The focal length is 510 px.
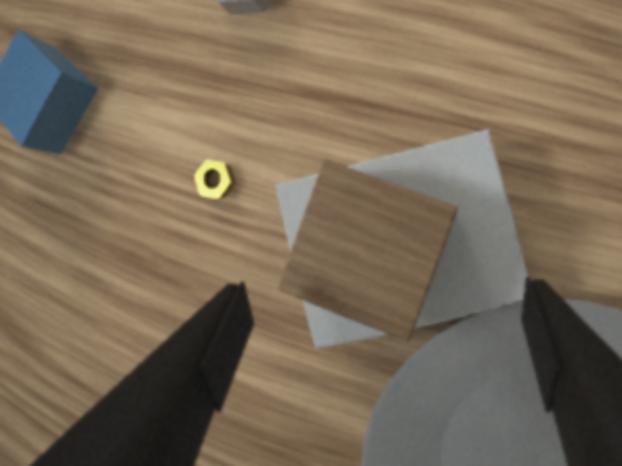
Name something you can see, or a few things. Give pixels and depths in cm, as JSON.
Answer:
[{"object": "block", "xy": [368, 248], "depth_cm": 14.5}, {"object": "nut", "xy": [206, 175], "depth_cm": 24.0}, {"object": "plate", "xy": [494, 452], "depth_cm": 20.9}, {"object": "box", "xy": [473, 242], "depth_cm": 17.7}]

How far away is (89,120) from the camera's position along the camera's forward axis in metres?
0.265

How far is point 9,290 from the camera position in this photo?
0.285 m

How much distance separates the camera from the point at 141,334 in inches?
10.14

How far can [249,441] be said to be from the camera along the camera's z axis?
9.61 inches

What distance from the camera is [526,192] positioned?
20.6cm
